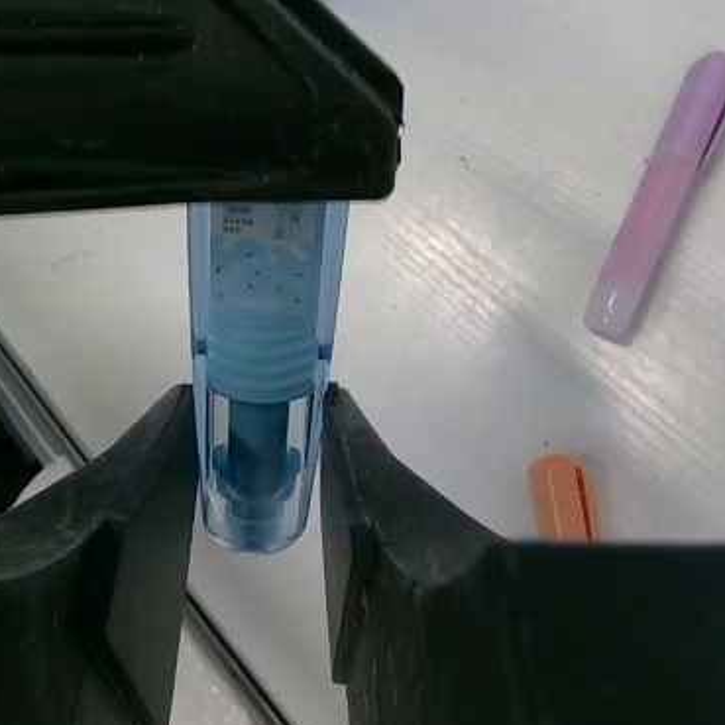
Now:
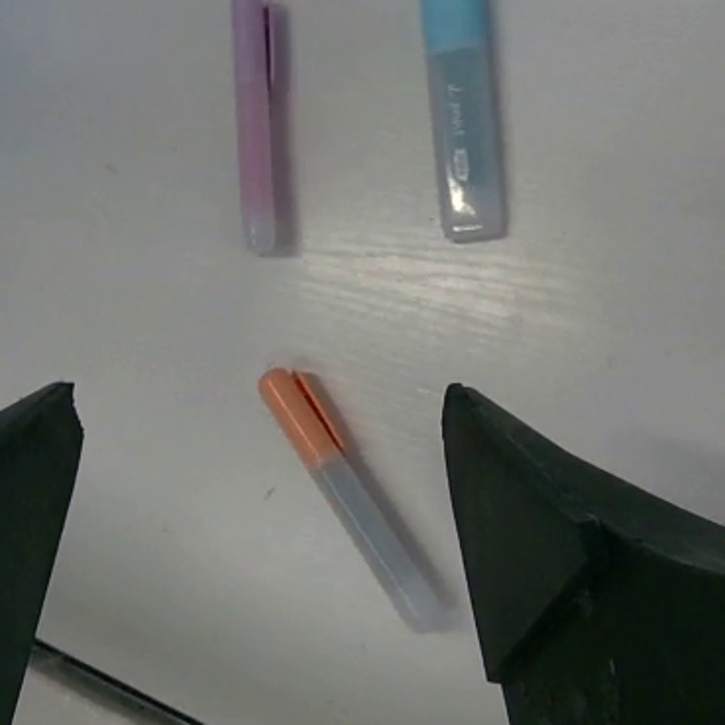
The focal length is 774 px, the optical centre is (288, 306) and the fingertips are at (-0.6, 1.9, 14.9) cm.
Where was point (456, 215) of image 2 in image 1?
out of view
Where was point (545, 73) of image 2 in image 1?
out of view
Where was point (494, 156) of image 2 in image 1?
out of view
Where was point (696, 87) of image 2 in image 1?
out of view
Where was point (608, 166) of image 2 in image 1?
out of view
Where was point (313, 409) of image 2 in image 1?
[583, 512]
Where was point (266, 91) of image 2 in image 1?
[693, 170]
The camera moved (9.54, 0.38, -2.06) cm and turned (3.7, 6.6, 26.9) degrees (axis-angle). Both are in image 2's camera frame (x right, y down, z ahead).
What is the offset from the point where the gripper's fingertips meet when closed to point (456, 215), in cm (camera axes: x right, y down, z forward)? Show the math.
Match in image 1: out of view, so can't triangulate
Depth by eye ≈ 29.9 cm
Right of the camera = (x - centre x) * depth / focal length = (456 - 288) * 29.9 / 774 = 6.5 cm
Down from the camera = (y - centre y) * depth / focal length = (215 - 306) * 29.9 / 774 = -3.5 cm
From the fingertips = (right, down, depth) - fingertips = (6.5, -3.5, 29.9) - (-0.6, 1.9, 14.9) = (7.1, -5.4, 15.0) cm
Between the fingers? no
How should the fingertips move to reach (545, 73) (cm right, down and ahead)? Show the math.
Match in image 1: out of view, so can't triangulate
Depth by eye ≈ 29.7 cm
Right of the camera = (x - centre x) * depth / focal length = (545 - 288) * 29.7 / 774 = 9.9 cm
Down from the camera = (y - centre y) * depth / focal length = (73 - 306) * 29.7 / 774 = -8.9 cm
From the fingertips = (right, down, depth) - fingertips = (9.9, -8.9, 29.7) - (-0.6, 1.9, 14.9) = (10.5, -10.8, 14.8) cm
Between the fingers? no
